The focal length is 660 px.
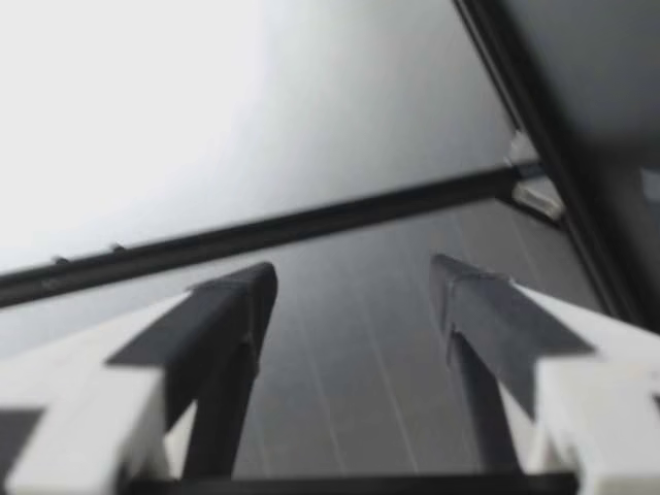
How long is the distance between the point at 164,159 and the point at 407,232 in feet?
0.797

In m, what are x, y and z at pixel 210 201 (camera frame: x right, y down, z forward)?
(-0.132, -0.040, 0.622)

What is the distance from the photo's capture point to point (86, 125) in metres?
0.636

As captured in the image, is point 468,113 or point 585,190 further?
point 468,113

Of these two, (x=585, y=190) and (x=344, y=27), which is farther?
(x=344, y=27)

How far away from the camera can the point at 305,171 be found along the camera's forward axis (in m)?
0.644

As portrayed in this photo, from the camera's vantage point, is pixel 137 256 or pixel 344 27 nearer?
pixel 137 256

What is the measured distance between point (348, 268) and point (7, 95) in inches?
14.61

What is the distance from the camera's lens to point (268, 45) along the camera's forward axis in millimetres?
679

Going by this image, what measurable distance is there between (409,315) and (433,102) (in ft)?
0.741

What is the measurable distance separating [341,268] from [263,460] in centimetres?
18.0

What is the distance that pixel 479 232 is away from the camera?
638mm

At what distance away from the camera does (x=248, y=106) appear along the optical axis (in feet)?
2.153

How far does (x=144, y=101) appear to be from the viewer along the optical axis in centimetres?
64.6

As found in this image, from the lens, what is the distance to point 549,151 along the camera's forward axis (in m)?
0.551

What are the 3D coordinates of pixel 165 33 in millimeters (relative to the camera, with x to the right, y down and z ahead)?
(-188, -214, 669)

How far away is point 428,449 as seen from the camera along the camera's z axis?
22.48 inches

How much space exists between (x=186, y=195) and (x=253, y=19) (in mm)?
207

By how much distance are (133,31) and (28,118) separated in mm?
135

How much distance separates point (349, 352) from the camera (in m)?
0.586

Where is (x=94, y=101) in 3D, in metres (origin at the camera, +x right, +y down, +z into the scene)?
(-0.250, -0.139, 0.642)
